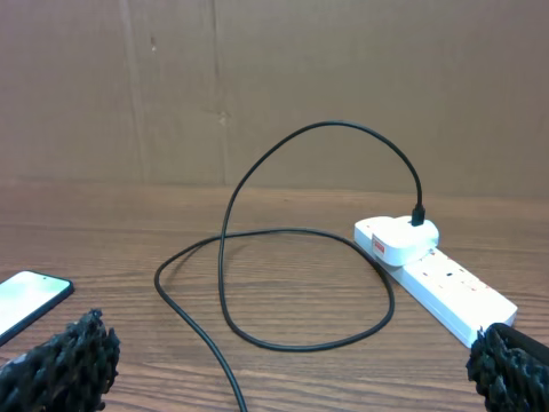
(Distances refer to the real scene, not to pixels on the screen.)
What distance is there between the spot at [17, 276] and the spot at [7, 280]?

2.0 centimetres

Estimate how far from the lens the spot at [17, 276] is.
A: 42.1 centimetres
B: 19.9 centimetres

A

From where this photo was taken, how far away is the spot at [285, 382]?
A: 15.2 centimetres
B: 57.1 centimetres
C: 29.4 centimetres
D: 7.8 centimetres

C

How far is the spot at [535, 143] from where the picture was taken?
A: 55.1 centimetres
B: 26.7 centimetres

A

